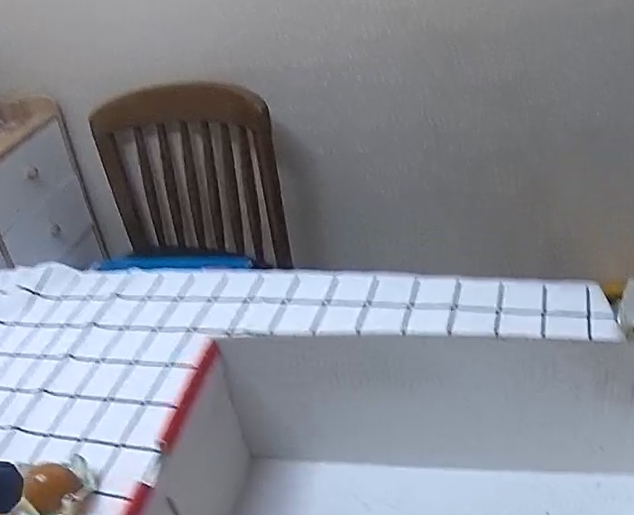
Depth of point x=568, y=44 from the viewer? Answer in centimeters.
105.6 cm.

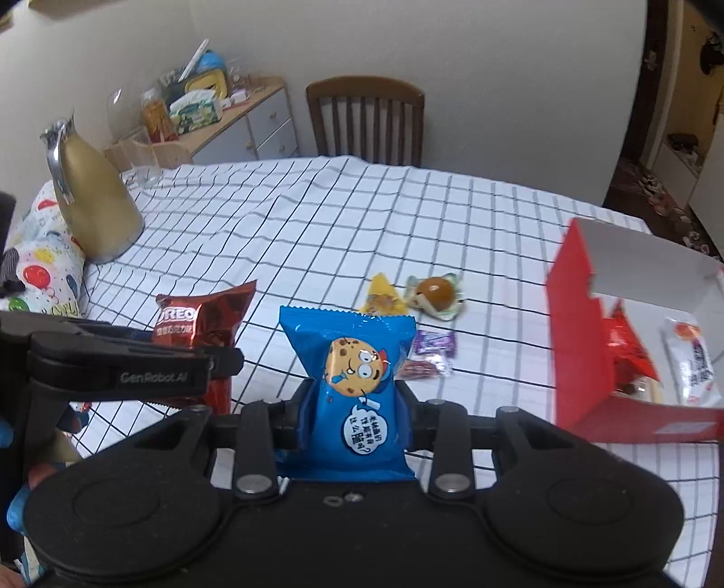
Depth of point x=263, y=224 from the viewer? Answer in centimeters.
48.7 cm.

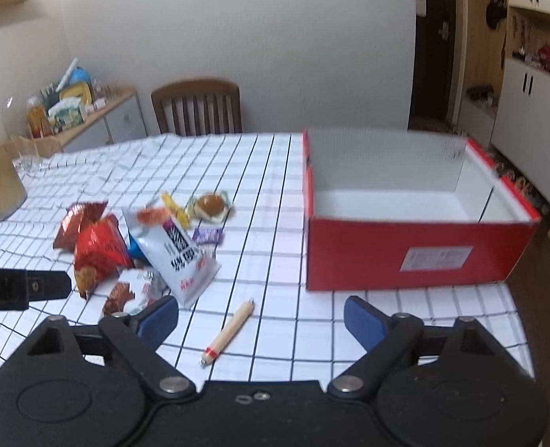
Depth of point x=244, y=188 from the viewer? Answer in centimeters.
48.4 cm.

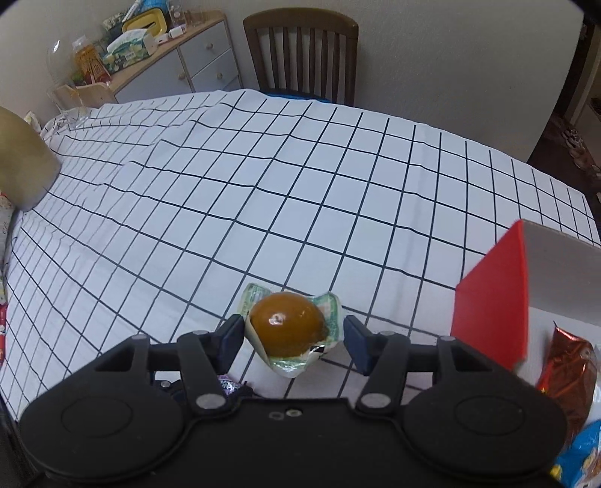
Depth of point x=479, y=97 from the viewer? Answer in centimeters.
71.4 cm.

